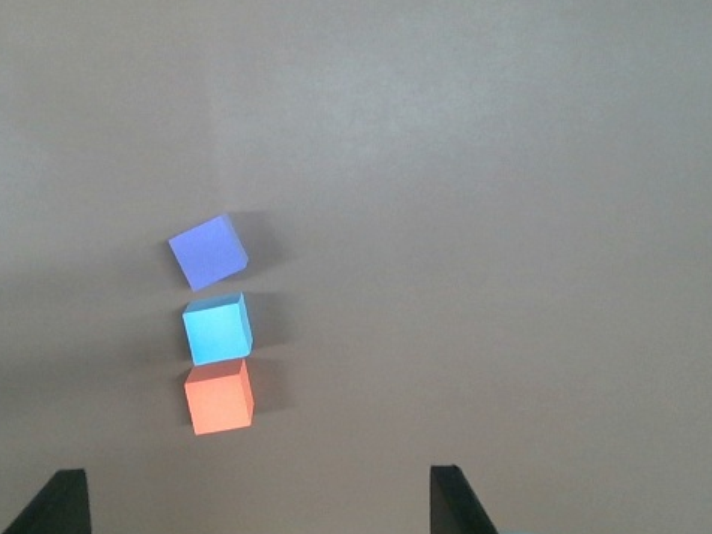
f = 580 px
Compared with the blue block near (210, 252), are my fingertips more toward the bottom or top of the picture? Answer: bottom
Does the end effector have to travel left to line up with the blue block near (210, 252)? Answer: yes
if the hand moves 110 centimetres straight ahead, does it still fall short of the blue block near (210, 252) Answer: no
